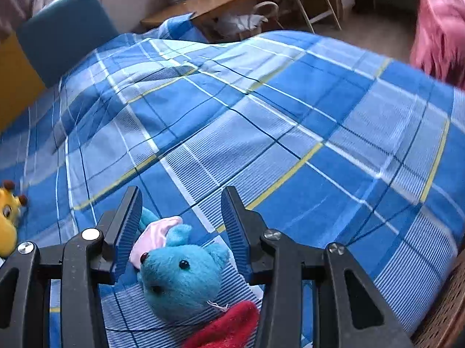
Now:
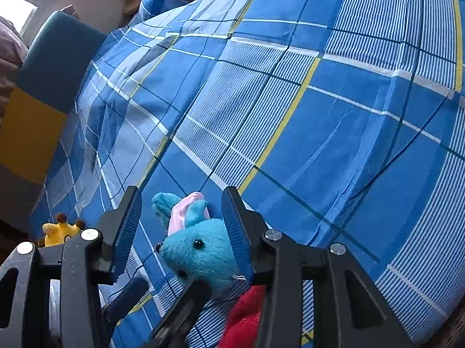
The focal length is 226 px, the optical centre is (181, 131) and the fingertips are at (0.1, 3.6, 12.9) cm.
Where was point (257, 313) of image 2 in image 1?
[225, 339]
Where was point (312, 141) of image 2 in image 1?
[299, 205]
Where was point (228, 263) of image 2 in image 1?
[209, 289]
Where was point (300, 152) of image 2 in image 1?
[286, 211]
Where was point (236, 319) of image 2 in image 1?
[198, 344]
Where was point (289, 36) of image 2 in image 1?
[302, 116]
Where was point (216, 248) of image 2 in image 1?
[201, 273]
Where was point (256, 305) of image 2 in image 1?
[227, 331]
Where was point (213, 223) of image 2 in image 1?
[198, 249]
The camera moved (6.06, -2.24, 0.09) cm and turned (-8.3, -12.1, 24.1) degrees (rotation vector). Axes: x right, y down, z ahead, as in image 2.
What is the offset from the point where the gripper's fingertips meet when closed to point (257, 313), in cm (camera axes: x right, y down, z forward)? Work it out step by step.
In image 1: (225, 339)
Lens distortion: too large to triangulate
Depth by eye ≈ 11.7 cm
Right of the camera ≈ 5.6 cm
Down from the camera ≈ 13.2 cm
From the fingertips = (right, down, depth) − fingertips = (5.6, 13.2, 11.7) − (0.1, 3.6, 12.9) = (5.5, 9.6, -1.2) cm
If I closed now, would that point be between the fingertips? no
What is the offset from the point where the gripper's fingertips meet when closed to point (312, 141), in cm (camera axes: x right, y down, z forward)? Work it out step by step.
In image 1: (299, 205)
Lens distortion: too large to triangulate
Depth by eye ≈ 17.3 cm
Right of the camera ≈ 11.5 cm
Down from the camera ≈ 0.9 cm
From the fingertips = (right, down, depth) − fingertips = (11.5, 0.9, 17.3) − (0.1, 3.6, 12.9) = (11.4, -2.7, 4.4) cm
If I closed now, would that point be between the fingertips? no
